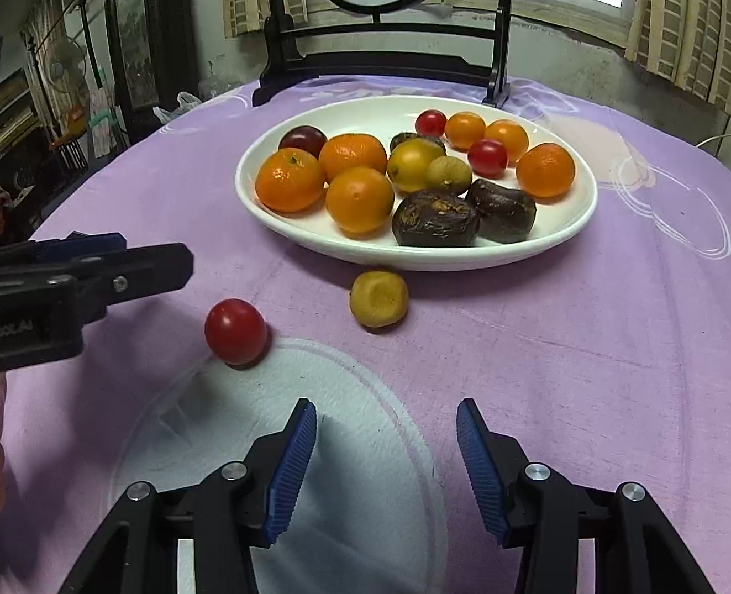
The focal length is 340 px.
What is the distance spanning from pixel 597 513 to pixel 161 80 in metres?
1.738

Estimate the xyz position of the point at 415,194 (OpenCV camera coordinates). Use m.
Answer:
(0.026, -0.055, 0.174)

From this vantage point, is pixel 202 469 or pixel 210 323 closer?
pixel 202 469

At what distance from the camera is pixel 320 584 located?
0.295 ft

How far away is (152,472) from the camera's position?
0.119 meters

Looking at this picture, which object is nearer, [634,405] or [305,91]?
[634,405]

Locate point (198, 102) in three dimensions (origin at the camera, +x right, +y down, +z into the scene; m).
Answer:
(-0.613, -0.711, 0.981)

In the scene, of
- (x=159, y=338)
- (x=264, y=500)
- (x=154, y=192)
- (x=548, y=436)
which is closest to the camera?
(x=264, y=500)

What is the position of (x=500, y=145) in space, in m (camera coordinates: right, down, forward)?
(0.098, -0.115, 0.222)

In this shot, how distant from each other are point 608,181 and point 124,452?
40.3cm

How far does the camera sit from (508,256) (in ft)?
0.464

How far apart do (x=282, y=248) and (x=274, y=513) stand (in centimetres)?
16.4

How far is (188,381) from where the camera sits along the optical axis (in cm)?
15.0

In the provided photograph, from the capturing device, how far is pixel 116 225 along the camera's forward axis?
26.1 cm

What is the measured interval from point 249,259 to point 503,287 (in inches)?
5.89

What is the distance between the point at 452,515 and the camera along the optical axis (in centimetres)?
10.4

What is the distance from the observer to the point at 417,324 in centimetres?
16.2

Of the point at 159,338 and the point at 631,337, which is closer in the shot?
the point at 631,337

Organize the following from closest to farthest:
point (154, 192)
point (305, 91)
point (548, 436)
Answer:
1. point (548, 436)
2. point (154, 192)
3. point (305, 91)

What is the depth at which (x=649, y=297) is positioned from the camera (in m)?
0.157

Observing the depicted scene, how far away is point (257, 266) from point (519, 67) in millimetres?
1023

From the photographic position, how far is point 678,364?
126mm
